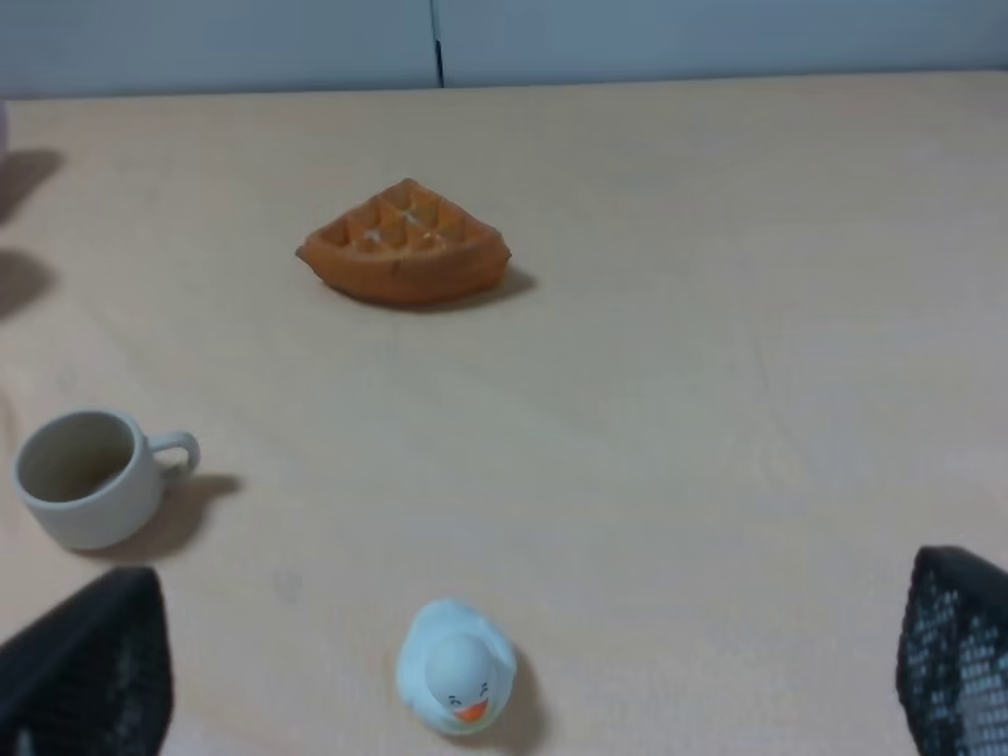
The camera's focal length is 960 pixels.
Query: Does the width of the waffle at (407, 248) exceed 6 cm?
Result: Yes
